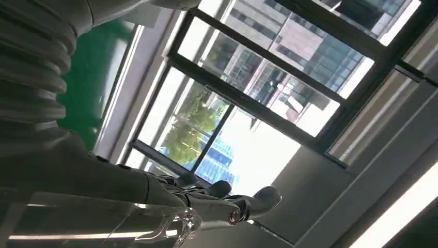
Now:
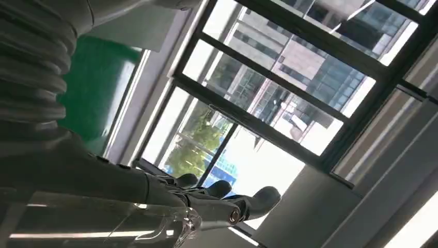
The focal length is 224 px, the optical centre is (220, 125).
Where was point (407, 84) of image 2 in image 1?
[406, 65]
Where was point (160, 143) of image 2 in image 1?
[156, 125]
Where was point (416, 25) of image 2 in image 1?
[418, 4]
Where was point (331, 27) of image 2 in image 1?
[330, 5]
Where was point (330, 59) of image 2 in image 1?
[328, 40]
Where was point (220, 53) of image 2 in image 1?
[217, 33]
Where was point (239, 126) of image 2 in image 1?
[235, 107]
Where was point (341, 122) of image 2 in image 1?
[338, 104]
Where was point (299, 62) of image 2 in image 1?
[296, 43]
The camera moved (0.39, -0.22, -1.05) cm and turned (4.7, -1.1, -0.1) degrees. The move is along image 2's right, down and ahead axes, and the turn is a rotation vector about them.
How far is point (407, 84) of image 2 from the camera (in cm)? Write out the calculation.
Same point in image 1: (406, 65)
Lens distortion: small
Without the rotation = (406, 65) rotated by (-4.7, 1.1, 0.1) degrees = (410, 84)
Disparity in x = 410 - 407 = 3 px, too small to triangulate
Depth by eye ≈ 209.1 cm
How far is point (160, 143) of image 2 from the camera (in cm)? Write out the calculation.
Same point in image 1: (156, 125)
Lens distortion: small
Without the rotation = (156, 125) rotated by (-4.7, 1.1, 0.1) degrees = (160, 143)
Disparity in x = 160 - 160 = 0 px, too small to triangulate
Depth by eye ≈ 242.2 cm
